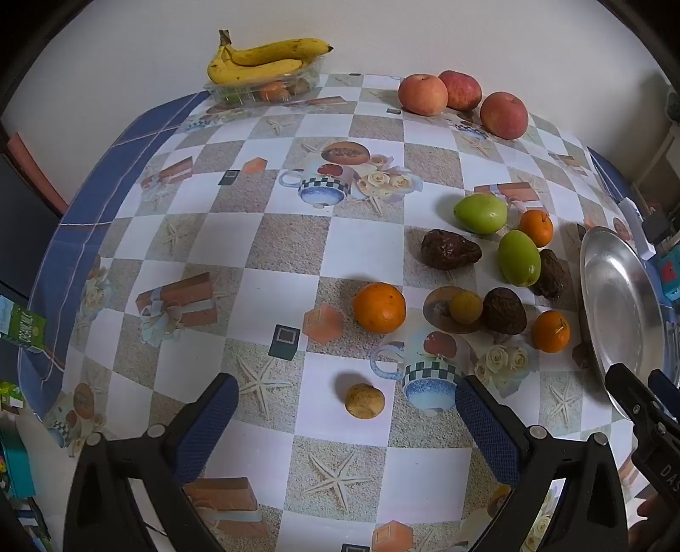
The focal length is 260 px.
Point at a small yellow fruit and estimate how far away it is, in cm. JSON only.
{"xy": [364, 400], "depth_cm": 15.6}
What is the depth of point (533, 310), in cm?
19.4
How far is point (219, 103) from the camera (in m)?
0.335
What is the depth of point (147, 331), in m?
0.191
